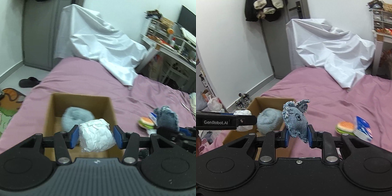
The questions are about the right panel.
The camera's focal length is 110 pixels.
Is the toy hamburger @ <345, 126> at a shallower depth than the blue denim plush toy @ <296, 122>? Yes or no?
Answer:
No
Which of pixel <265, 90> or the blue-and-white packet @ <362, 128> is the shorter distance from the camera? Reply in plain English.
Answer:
Of pixel <265, 90> and the blue-and-white packet @ <362, 128>, the one in front from the camera's view is the blue-and-white packet @ <362, 128>.
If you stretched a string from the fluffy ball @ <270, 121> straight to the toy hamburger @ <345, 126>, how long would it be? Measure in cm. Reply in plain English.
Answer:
A straight line from the fluffy ball @ <270, 121> to the toy hamburger @ <345, 126> would be 20.3 cm long.
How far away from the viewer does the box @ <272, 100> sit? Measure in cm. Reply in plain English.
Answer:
The box @ <272, 100> appears at a camera distance of 35.3 cm.
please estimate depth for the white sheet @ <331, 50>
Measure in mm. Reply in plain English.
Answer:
The white sheet @ <331, 50> sits 706 mm from the camera.
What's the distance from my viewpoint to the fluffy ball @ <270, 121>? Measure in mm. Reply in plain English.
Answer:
The fluffy ball @ <270, 121> is at a depth of 302 mm.
